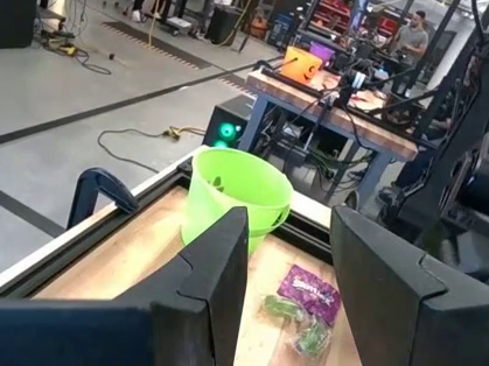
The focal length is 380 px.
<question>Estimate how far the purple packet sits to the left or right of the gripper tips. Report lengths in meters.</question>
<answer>0.053 right</answer>
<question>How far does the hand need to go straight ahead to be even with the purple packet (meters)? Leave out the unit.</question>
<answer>0.335</answer>
